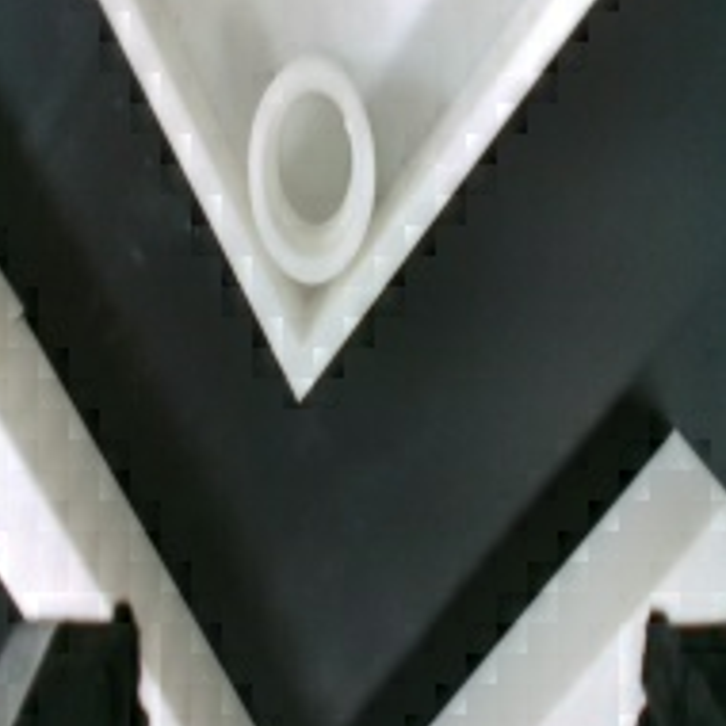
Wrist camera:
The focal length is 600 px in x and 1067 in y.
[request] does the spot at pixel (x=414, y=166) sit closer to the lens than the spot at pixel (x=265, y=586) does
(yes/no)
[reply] Yes
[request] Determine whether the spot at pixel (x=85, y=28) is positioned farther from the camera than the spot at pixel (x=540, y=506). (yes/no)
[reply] No
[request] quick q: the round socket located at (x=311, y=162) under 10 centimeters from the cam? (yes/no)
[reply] No
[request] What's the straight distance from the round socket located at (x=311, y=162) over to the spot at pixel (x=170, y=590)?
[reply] My estimate is 8.7 centimeters.
